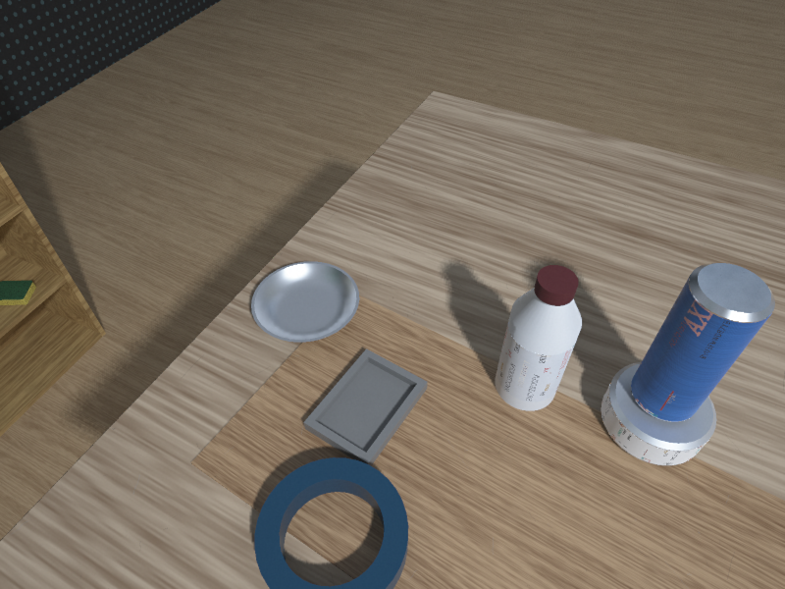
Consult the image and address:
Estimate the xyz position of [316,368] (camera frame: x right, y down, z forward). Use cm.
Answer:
(-7.2, 7.0, 53.2)

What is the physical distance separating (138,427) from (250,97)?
7.824ft

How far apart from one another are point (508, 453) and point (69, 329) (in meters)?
1.60

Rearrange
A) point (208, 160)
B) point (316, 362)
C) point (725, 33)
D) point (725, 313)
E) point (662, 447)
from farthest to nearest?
point (725, 33) > point (208, 160) > point (316, 362) > point (662, 447) > point (725, 313)

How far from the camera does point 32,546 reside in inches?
16.79

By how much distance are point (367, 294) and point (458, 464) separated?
21.0 centimetres

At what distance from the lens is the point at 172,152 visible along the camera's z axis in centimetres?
230.6

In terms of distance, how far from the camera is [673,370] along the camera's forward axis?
1.348 feet

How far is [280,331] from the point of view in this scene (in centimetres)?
55.2

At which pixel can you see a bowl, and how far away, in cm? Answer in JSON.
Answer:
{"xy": [305, 301], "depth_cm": 58.3}

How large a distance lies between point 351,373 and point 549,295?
0.647 ft

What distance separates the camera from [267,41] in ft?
9.82

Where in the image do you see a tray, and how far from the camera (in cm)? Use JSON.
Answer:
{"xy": [366, 407], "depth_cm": 50.0}

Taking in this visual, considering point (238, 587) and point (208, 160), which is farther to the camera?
point (208, 160)

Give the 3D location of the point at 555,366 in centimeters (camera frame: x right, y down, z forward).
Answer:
(13.1, 5.8, 45.2)

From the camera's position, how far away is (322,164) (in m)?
2.25

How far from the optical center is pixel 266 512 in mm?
417

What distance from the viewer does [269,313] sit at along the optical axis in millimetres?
568
